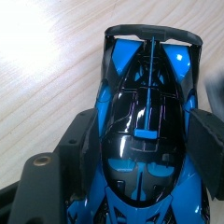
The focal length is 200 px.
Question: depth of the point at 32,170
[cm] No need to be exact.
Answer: 6cm or so.

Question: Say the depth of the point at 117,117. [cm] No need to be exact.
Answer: I'd say 10cm.

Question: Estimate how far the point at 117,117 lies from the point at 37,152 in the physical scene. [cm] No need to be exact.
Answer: It comes to 6cm.

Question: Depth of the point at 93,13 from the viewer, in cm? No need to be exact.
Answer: I'd estimate 21cm.

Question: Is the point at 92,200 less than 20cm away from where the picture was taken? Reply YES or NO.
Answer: YES.

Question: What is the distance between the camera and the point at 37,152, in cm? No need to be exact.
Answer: Maybe 13cm.

